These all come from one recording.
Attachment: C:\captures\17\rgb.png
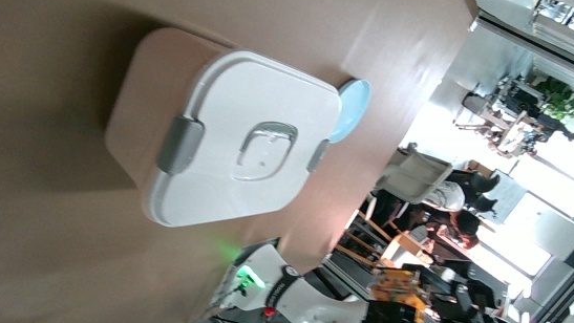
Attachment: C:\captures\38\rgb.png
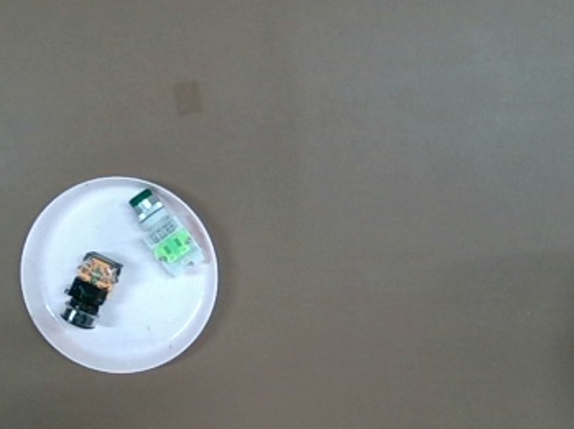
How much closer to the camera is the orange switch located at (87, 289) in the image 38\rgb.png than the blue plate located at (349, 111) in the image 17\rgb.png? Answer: 48.8 centimetres
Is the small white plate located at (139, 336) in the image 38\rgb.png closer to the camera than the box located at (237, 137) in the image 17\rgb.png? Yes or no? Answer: No
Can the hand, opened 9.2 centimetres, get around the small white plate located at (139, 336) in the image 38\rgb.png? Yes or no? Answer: No
